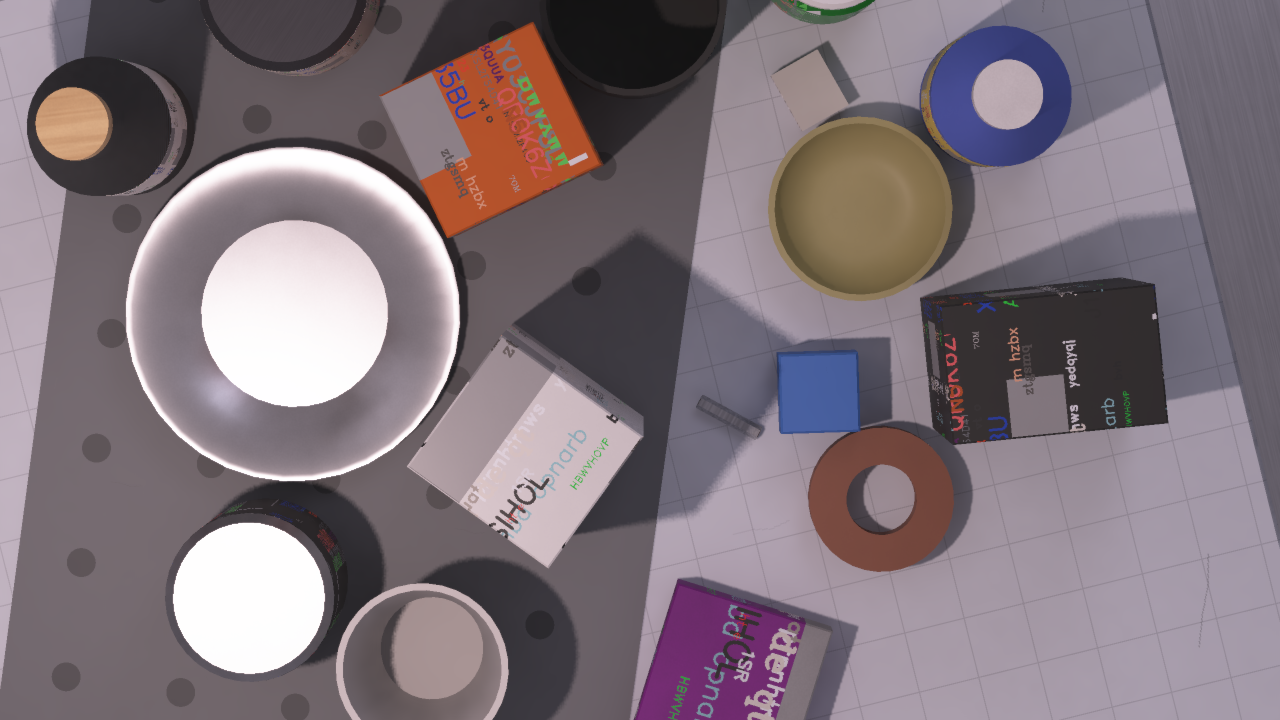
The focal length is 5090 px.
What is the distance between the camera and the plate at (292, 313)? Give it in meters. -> 2.32 m.
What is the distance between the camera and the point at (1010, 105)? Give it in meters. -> 2.18 m.
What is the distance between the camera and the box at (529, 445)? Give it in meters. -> 2.14 m.
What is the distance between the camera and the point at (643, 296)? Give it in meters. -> 2.32 m.
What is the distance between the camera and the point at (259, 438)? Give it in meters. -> 2.31 m.
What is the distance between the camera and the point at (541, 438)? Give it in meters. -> 2.14 m.
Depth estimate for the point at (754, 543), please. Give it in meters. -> 2.33 m.
